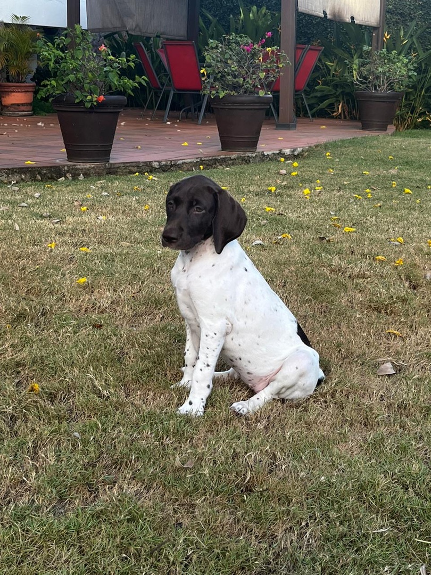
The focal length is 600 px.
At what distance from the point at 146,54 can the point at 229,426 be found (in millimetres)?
10432

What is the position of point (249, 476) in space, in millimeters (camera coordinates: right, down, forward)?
(106, 594, 1891)

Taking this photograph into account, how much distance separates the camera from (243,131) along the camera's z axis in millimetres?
7695

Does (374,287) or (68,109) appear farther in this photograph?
(68,109)

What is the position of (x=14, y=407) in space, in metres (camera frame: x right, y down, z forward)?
(-0.74, 0.44, 2.21)

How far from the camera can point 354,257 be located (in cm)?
407

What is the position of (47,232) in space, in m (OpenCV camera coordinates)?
(-1.18, -0.38, 4.21)

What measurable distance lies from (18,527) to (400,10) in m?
15.7

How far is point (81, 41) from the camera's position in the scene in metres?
6.16

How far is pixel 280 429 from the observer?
7.14 ft

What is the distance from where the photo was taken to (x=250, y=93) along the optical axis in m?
7.57

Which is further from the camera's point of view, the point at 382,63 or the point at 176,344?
the point at 382,63

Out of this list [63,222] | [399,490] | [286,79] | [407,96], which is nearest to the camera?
[399,490]

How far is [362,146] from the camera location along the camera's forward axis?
9391 mm

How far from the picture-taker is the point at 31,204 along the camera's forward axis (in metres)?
5.03

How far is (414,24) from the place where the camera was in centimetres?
1328

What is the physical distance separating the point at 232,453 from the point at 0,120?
35.1ft

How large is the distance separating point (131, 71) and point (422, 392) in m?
13.2

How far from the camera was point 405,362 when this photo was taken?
2.73 metres

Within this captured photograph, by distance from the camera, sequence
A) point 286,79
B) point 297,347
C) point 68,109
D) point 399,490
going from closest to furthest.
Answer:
point 399,490 < point 297,347 < point 68,109 < point 286,79

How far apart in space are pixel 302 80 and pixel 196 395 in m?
10.5

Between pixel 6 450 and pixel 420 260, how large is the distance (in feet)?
9.77

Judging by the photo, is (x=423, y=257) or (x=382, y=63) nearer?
(x=423, y=257)
